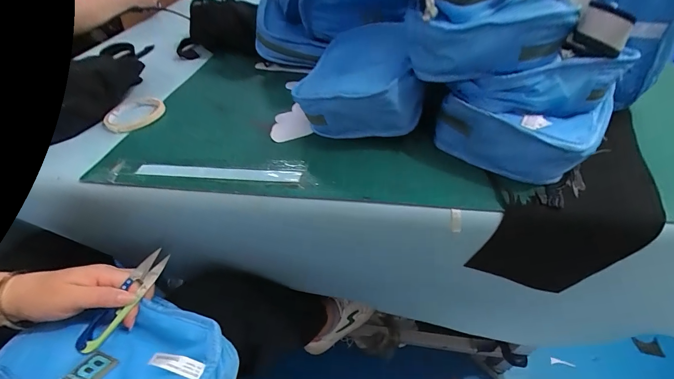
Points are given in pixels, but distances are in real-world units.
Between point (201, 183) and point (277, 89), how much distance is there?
252 millimetres

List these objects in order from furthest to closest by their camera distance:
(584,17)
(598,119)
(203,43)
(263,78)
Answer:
(203,43) > (263,78) > (598,119) > (584,17)

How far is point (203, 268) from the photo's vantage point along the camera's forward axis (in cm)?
50.0

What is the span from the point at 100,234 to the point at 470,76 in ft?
1.857

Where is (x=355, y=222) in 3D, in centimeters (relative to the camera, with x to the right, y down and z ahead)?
(2.3, 4.0, 36.9)

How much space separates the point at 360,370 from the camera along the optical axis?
0.848m

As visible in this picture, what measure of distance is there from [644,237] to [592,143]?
0.107 m

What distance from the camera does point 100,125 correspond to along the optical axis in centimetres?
46.6

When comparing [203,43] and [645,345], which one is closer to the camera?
[203,43]

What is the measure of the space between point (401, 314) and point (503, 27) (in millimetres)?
435

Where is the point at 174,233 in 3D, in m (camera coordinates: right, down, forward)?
(-0.247, 0.067, 0.461)

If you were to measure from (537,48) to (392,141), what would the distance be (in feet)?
0.597

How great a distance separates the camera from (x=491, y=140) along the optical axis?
1.153 feet

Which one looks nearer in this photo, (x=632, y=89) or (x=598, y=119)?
(x=598, y=119)

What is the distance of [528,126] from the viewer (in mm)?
321

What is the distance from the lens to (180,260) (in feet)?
1.632

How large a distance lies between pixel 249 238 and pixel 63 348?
22.5 centimetres

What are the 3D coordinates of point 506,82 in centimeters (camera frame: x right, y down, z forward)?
(18.1, -11.4, 32.5)

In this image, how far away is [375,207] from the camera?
0.346 meters

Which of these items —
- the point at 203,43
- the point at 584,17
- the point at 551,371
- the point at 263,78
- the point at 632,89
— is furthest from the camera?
the point at 551,371

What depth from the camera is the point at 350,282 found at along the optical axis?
482mm

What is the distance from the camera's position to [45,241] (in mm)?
628

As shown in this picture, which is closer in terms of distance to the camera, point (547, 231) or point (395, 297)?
point (547, 231)
